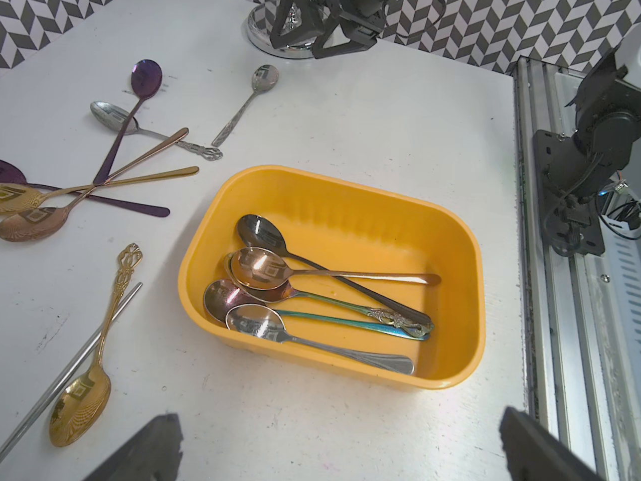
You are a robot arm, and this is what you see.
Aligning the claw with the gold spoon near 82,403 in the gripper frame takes 18 centimeters to the left and 14 centimeters down.
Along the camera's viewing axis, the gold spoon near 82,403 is 25 centimeters out.
